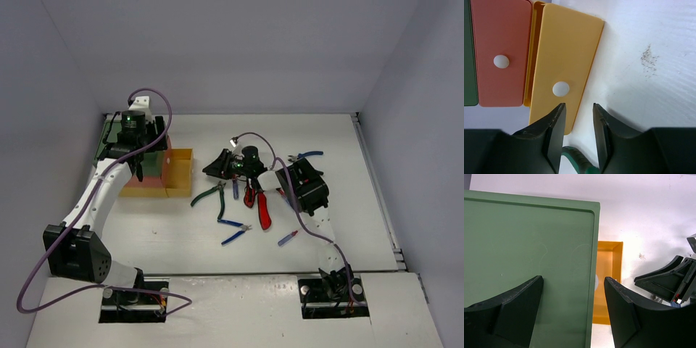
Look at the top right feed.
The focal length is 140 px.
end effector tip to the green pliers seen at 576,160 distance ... 8 cm
